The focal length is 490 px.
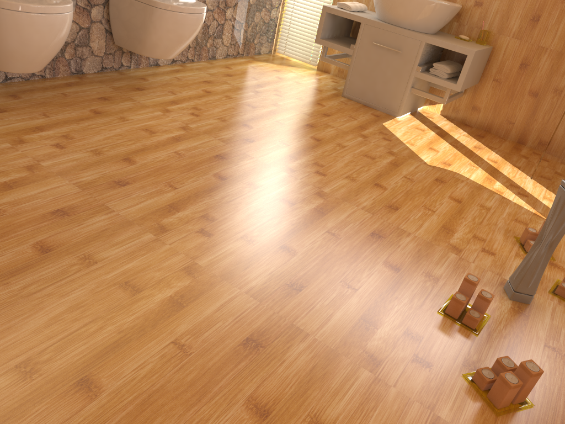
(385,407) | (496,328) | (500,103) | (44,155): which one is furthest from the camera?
(500,103)

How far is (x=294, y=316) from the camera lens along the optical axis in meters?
1.46

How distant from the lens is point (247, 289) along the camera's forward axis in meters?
1.52

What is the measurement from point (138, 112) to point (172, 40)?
20.1 inches

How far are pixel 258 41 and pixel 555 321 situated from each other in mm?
3269

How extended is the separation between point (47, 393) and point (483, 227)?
73.6 inches

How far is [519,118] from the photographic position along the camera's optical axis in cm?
350

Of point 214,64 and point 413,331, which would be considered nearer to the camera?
point 413,331

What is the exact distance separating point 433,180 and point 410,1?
1320mm

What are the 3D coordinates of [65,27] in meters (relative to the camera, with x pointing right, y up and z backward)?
(-0.95, 0.81, -2.15)

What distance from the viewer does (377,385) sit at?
1.29 m

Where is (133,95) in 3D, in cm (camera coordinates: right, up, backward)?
(-85, 67, -279)

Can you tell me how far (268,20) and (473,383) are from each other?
3551 mm

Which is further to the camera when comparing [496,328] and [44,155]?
[44,155]

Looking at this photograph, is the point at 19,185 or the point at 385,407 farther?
the point at 19,185

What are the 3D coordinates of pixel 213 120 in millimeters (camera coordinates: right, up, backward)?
(-380, 505, -2704)

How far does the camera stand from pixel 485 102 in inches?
142

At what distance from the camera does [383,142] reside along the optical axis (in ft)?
9.72

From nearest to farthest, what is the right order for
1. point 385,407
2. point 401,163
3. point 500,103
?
point 385,407 → point 401,163 → point 500,103

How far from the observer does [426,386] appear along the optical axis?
1.32 meters

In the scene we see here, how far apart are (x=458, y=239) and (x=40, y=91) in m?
2.20

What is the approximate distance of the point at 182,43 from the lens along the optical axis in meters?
2.83

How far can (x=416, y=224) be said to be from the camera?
2.13 metres
